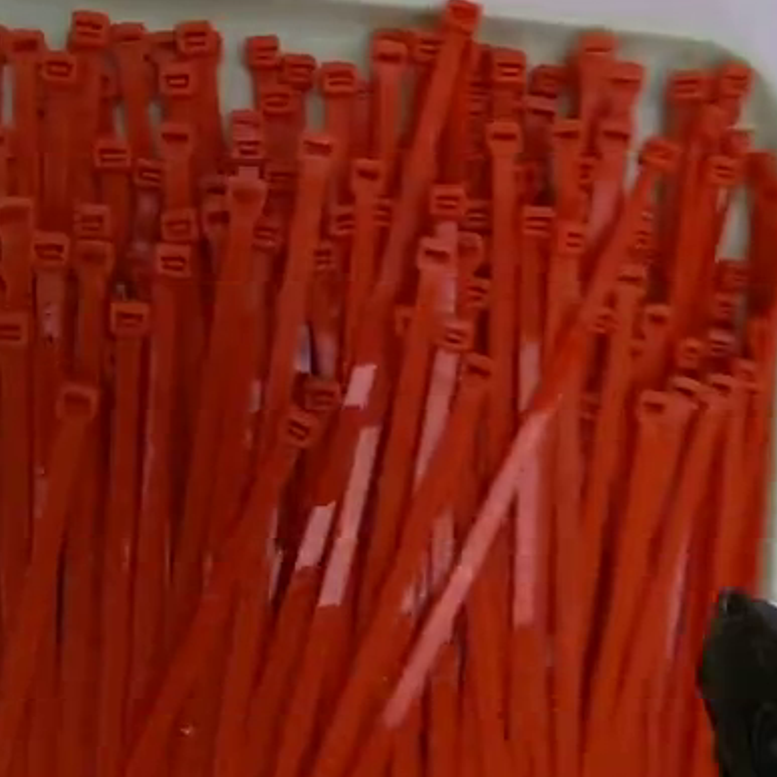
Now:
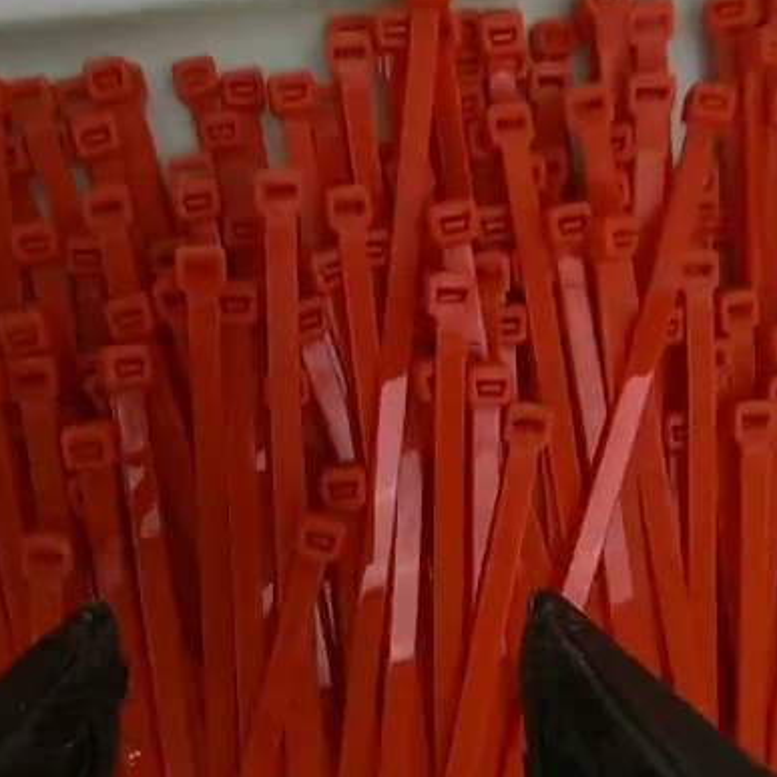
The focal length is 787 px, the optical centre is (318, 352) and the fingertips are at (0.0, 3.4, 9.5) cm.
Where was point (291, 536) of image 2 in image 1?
[275, 422]
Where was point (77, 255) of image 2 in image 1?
[142, 172]
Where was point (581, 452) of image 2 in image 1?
[514, 402]
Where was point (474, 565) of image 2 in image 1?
[416, 475]
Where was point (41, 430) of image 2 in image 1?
[93, 299]
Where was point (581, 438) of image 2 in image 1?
[516, 391]
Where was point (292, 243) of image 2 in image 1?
[320, 192]
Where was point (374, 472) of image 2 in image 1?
[349, 385]
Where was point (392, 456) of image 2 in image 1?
[366, 375]
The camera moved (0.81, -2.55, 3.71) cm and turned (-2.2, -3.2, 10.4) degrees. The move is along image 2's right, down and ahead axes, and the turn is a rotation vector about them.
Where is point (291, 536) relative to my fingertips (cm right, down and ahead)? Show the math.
In image 1: (275, 422)
Lens distortion: small
Corrected for the turn = (275, 422) rotated by (2.2, 3.2, -10.4) degrees = (329, 394)
Parallax in y = 394 − 536 = -142 px
Pixels from centre = 394 − 352 = 42 px
Depth = (focal length × move down − pixels from centre × move ahead) ÷ parallax = (787 × (-2.55) − 42 × 3.71) ÷ (-142) = (-2006.85 − 155.82) ÷ (-142) = -2162.67 ÷ (-142) = 15.2 cm
Right of the camera = (x − centre x) × depth ÷ focal length = (291 − 318) × 15.2 ÷ 787 = -0.5 cm
Down from the camera = (y − centre y) × depth ÷ focal length = (536 − 352) × 15.2 ÷ 787 = 3.6 cm
Offset = (right, down, depth) − fingertips = (-0.5, 3.6, 15.2) − (0.0, 3.4, 9.5) = (-0.5, 0.2, 5.7) cm
Is that point where the fingertips would close? no
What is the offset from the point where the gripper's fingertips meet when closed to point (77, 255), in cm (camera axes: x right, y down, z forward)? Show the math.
In image 1: (142, 172)
Lens distortion: small
Corrected for the turn = (142, 172) rotated by (2.2, 3.2, -10.4) degrees = (154, 173)
Parallax in y = 173 − 255 = -82 px
Pixels from centre = 173 − 352 = -179 px
Depth = (focal length × move down − pixels from centre × move ahead) ÷ parallax = (787 × (-2.55) − (-179) × 3.71) ÷ (-82) = (-2006.85 − (-664.09)) ÷ (-82) = -1342.76 ÷ (-82) = 16.4 cm
Right of the camera = (x − centre x) × depth ÷ focal length = (77 − 318) × 16.4 ÷ 787 = -5.0 cm
Down from the camera = (y − centre y) × depth ÷ focal length = (255 − 352) × 16.4 ÷ 787 = -2.0 cm
Offset = (right, down, depth) − fingertips = (-5.0, -2.0, 16.4) − (0.0, 3.4, 9.5) = (-5.0, -5.4, 6.9) cm
Is that point where the fingertips would close? no
